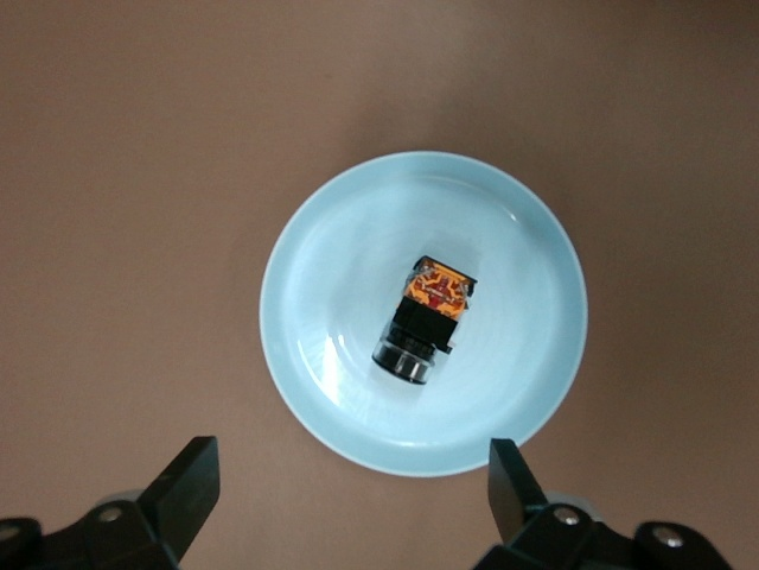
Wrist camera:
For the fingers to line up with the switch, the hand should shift 0.03 m to the right.
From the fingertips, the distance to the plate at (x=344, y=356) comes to 0.12 m.
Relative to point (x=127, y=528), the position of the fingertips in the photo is higher.
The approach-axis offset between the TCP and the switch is 0.09 m.
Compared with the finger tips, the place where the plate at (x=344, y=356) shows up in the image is higher.
